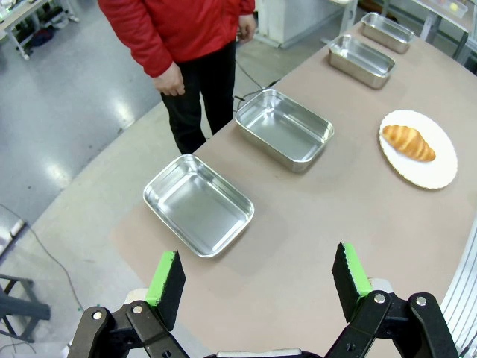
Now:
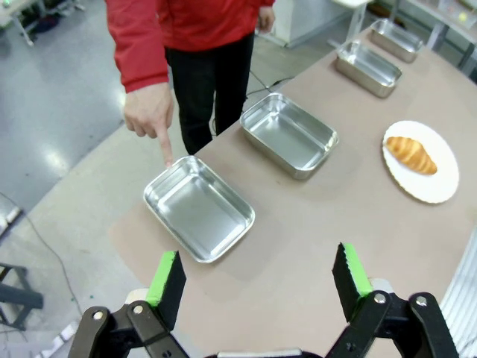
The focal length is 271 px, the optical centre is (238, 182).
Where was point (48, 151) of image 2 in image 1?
[49, 164]
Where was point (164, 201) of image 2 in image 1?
[164, 201]
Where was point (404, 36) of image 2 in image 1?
[395, 28]
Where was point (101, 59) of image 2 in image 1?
[97, 69]
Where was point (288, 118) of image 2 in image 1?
[283, 114]
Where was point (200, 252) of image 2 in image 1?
[201, 248]
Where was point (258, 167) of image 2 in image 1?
[256, 162]
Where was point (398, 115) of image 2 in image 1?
[393, 104]
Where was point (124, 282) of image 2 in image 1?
[130, 289]
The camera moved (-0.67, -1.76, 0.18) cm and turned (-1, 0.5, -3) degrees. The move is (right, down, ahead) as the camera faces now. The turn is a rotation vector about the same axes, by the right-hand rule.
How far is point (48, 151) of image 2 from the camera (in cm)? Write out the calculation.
In image 1: (49, 164)
Lens distortion: too large to triangulate
Estimated depth ≈ 170.6 cm
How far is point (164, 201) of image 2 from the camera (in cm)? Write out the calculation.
In image 1: (164, 201)
Lens distortion: small
Corrected for the turn = (164, 201) rotated by (1, -0.5, 3) degrees = (161, 192)
Shift in y = 192 - 201 = -9 px, too small to triangulate
Estimated depth ≈ 51.1 cm
